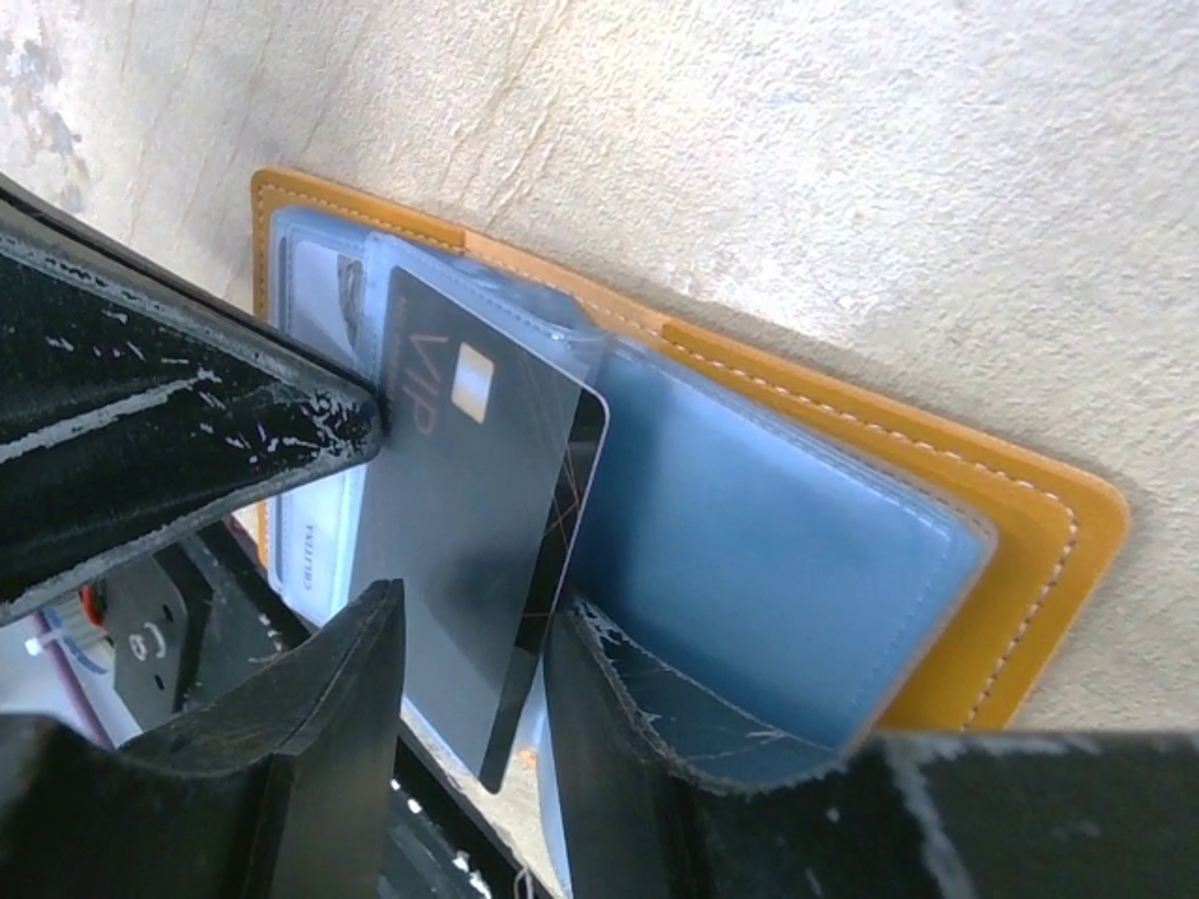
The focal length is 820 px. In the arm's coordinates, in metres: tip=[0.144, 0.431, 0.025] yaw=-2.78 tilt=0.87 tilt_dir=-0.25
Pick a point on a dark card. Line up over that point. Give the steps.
Dark card: pixel (480, 472)
Going straight down, the gripper lands at: (471, 604)
Error right in the image ≈ 0.005 m
Error up in the image ≈ 0.028 m
Image right, in the arm's axes = (cos(yaw), sin(yaw)) = (cos(-2.78), sin(-2.78)) = (-0.935, -0.354)
Image up, in the arm's axes = (-sin(yaw), cos(yaw)) = (0.354, -0.935)
Move = error right × image right + error up × image up = 0.005 × (-0.935, -0.354) + 0.028 × (0.354, -0.935) = (0.005, -0.028) m
Goal = tip + move = (0.144, 0.431) + (0.005, -0.028) = (0.149, 0.403) m
Distance to move = √(0.005² + (-0.028)²) = 0.028 m
Lined up before moving (within 0.02 m)? 0.028 ≥ 0.02, so no
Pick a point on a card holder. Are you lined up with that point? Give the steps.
Card holder: pixel (1053, 510)
Going straight down, the gripper lands at: (471, 604)
Error right in the image ≈ 0.080 m
Error up in the image ≈ 0.040 m
Image right, in the arm's axes = (cos(yaw), sin(yaw)) = (cos(-2.78), sin(-2.78)) = (-0.935, -0.354)
Image up, in the arm's axes = (-sin(yaw), cos(yaw)) = (0.354, -0.935)
Move = error right × image right + error up × image up = 0.080 × (-0.935, -0.354) + 0.040 × (0.354, -0.935) = (-0.061, -0.066) m
Goal = tip + move = (0.144, 0.431) + (-0.061, -0.066) = (0.083, 0.365) m
Distance to move = √((-0.061)² + (-0.066)²) = 0.090 m
Lined up (within 0.02 m)? 0.090 ≥ 0.02, so no
